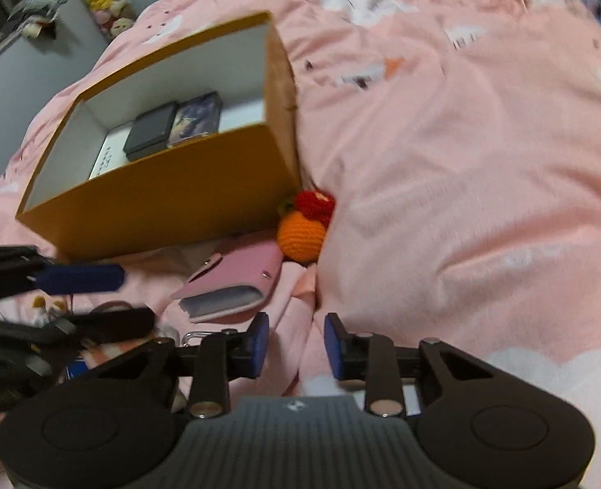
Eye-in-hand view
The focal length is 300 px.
Which is farther away in this picture, the pink wallet seen at (237, 279) or the dark picture-printed card box seen at (198, 116)? -> dark picture-printed card box
Which one's further back, the black case seen at (150, 135) or the orange-sided box seen at (159, 200)? -> black case
Camera distance of the spot at pixel (68, 427) (centimetres)? Number only. -> 3.8
Camera-to-spot at pixel (310, 38) range (centimetres)? Number only. -> 38.1
What's farther from the viewpoint: the spot at pixel (407, 35) or the spot at pixel (365, 9)? -> spot at pixel (365, 9)
Where along the depth axis is the spot at pixel (384, 212), counting from the camera (centimetres)? Number only. -> 17.4
What's the distance to the spot at pixel (276, 189) from the camera position (centimetres)? Number only. -> 22.4
